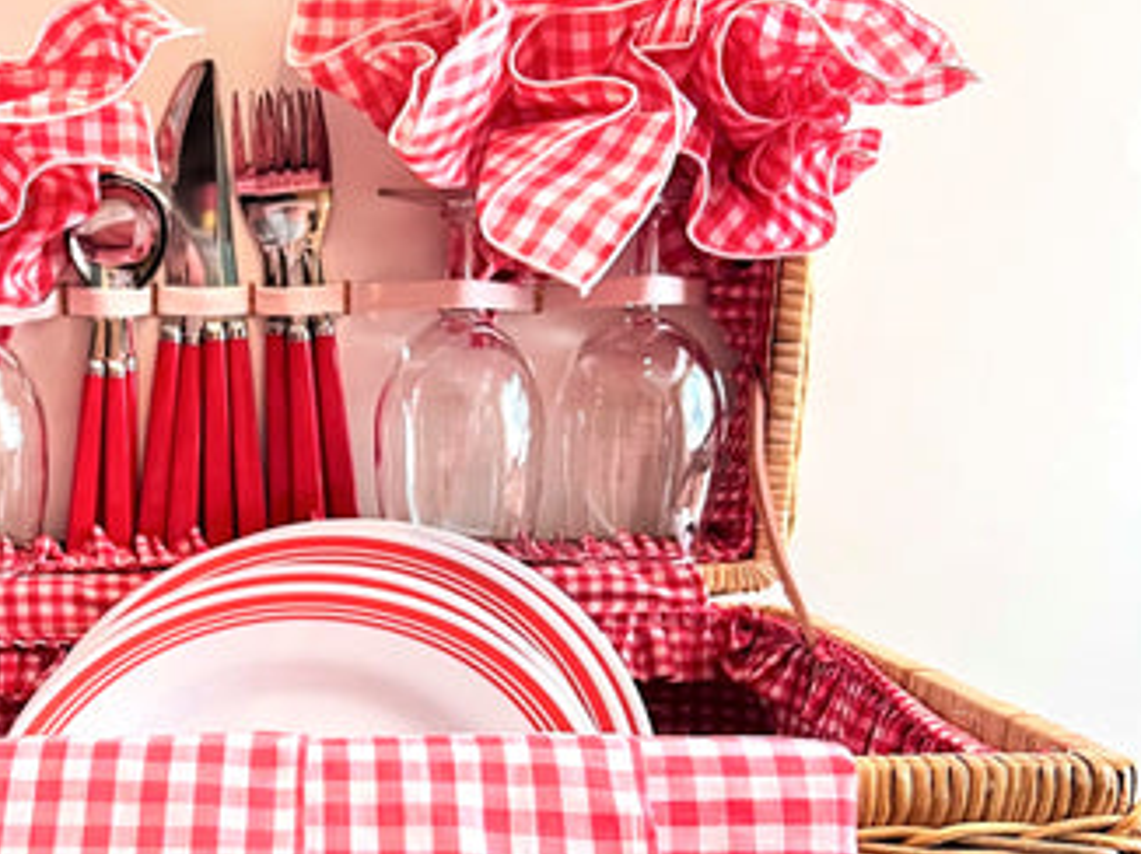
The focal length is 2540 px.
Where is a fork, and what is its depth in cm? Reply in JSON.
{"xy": [295, 330], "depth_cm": 95.8}
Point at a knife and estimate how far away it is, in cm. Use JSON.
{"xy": [201, 344], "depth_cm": 95.6}
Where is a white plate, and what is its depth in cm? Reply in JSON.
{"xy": [306, 673], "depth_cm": 87.8}
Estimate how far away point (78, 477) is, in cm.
95.7
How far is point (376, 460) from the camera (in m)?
0.96
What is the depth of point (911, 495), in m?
1.03
